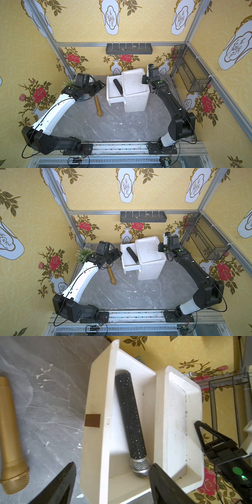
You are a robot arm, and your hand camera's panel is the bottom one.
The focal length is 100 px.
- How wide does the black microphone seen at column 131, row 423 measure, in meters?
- 0.038 m
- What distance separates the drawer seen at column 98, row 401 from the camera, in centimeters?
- 17.1 cm
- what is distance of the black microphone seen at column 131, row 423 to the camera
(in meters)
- 0.232 m
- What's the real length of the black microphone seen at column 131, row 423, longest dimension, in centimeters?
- 22.4 cm
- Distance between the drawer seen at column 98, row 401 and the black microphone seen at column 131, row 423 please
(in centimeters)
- 10.0 cm
